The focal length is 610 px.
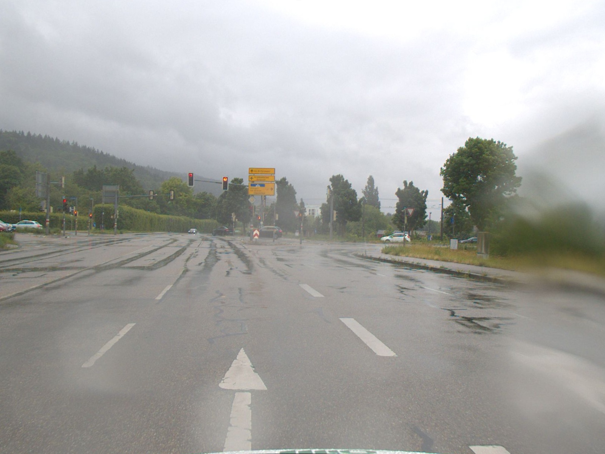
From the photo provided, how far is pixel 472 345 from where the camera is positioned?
805 centimetres

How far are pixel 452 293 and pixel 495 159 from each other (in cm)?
3874

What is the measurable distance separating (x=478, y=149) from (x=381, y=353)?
46.9 meters

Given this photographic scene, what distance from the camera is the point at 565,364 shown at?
7.05m

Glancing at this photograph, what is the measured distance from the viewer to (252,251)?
52890 millimetres

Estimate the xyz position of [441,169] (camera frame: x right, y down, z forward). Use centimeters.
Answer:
(1252, -496, 5507)

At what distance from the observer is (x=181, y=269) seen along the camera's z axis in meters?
20.7

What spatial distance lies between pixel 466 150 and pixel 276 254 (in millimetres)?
20212

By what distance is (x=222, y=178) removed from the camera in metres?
59.6

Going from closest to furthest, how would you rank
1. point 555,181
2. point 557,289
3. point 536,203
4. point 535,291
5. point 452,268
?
point 557,289 → point 535,291 → point 452,268 → point 536,203 → point 555,181

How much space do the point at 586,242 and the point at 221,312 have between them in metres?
38.8

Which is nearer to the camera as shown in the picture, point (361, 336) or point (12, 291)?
point (361, 336)

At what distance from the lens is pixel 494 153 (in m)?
51.4

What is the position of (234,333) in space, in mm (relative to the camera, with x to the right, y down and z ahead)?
(-976, 1446, 8747)

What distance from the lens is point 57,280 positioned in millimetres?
16583

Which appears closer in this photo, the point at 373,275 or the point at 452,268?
the point at 373,275

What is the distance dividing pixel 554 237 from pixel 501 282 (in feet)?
87.0

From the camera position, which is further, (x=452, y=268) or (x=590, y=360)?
(x=452, y=268)

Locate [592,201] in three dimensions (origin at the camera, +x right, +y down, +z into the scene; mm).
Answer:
(25095, -2153, 53135)

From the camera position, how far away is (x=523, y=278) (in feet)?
61.2

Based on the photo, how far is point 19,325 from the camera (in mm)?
9371

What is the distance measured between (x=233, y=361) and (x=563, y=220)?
41950 mm

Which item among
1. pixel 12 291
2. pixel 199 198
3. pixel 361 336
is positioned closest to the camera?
pixel 361 336
